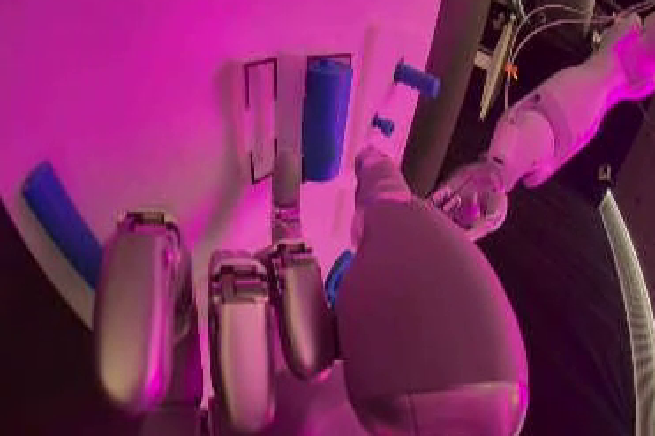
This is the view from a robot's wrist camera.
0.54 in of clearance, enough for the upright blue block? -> No.
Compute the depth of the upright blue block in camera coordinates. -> That's 5 in.
